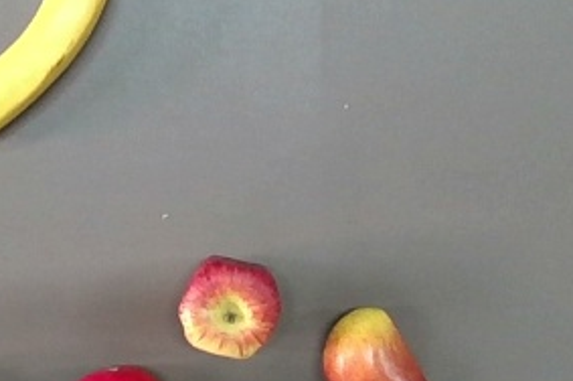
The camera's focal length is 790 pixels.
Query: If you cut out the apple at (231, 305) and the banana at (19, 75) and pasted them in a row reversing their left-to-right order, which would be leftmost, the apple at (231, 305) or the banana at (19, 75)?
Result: the apple
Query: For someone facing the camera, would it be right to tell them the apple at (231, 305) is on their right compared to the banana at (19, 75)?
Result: no
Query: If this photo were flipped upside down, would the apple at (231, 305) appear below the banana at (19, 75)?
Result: no
